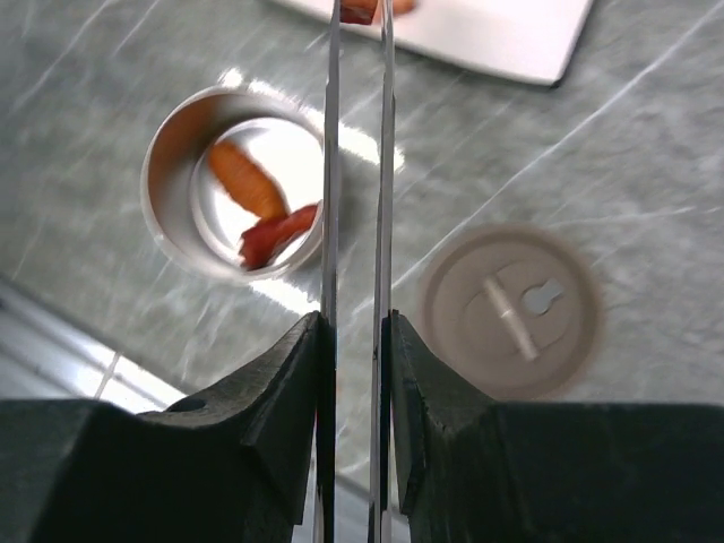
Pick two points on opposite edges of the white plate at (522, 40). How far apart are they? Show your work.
Physical size ~ 10.5 cm
Opposite edges: (396, 42), (575, 42)
Size in pixels = 575 - 396 = 179 px
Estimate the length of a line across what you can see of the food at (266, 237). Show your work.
Physical size ~ 5.1 cm
Opposite edges: (243, 257), (306, 206)
Size in pixels = sqrt((306 - 243)**2 + (257 - 206)**2) = 81 px
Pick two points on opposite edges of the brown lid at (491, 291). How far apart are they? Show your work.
Physical size ~ 11.0 cm
Opposite edges: (441, 251), (582, 364)
Size in pixels = sqrt((582 - 441)**2 + (364 - 251)**2) = 181 px
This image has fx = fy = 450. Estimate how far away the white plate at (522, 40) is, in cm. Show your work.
Distance = focal length * physical size / size in pixels = 450 * 10.5 / 179 = 26.4 cm
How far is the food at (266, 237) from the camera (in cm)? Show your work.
Distance = focal length * physical size / size in pixels = 450 * 5.1 / 81 = 28.3 cm
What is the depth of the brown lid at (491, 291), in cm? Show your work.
Distance = focal length * physical size / size in pixels = 450 * 11.0 / 181 = 27.3 cm
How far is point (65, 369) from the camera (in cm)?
33.0
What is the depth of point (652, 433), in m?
0.032
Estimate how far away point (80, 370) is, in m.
0.328
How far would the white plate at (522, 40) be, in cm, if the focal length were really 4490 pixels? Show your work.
Distance = focal length * physical size / size in pixels = 4490 * 10.5 / 179 = 263.4 cm
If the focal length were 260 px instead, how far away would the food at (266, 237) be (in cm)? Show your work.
Distance = focal length * physical size / size in pixels = 260 * 5.1 / 81 = 16.4 cm
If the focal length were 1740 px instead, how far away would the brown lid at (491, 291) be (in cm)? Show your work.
Distance = focal length * physical size / size in pixels = 1740 * 11.0 / 181 = 105.7 cm
